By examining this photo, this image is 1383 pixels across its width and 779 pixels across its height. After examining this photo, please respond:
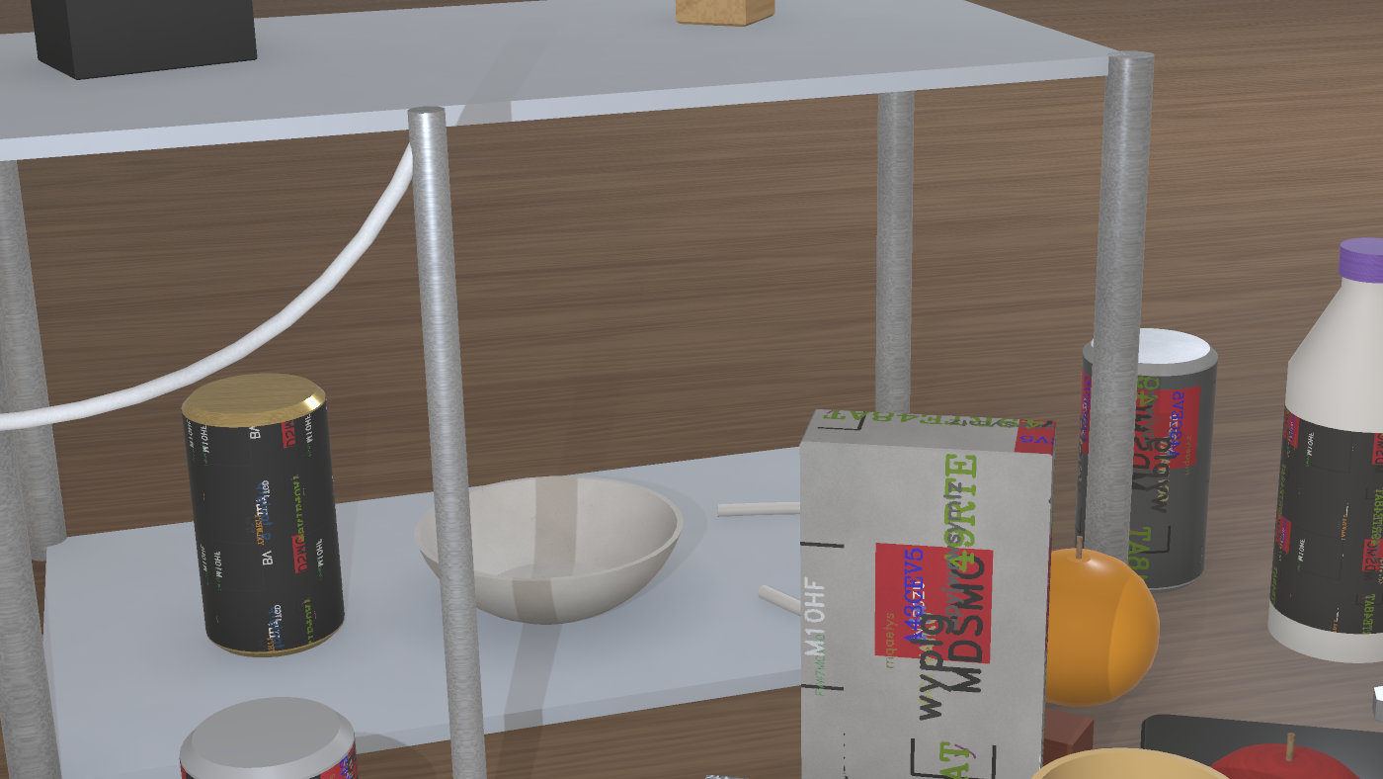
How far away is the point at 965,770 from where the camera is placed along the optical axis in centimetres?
79.1

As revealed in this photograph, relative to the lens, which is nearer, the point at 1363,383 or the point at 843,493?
the point at 843,493

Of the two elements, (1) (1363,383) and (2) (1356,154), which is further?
(2) (1356,154)

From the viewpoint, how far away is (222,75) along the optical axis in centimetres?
87.7

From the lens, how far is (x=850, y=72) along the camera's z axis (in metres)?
0.850

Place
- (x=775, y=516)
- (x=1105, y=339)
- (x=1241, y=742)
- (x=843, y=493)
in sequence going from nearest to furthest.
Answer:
(x=843, y=493), (x=1241, y=742), (x=1105, y=339), (x=775, y=516)

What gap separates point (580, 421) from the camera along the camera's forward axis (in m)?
1.274

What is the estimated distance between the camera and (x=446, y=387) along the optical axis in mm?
675

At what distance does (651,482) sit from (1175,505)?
304 millimetres

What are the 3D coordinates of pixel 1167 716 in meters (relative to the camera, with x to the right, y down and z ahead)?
(0.207, 0.142, 0.876)

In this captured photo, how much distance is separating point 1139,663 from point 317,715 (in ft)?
1.310

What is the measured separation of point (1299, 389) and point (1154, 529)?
0.116 m

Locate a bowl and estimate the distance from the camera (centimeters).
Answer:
(561,545), 104.2 centimeters

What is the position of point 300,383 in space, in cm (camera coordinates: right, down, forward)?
(-18.4, -0.3, 94.9)

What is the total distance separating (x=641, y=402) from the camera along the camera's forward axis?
1305 millimetres

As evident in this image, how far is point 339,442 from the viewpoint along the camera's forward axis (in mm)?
1248

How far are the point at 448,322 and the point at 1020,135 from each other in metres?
1.471

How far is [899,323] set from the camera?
1182 millimetres
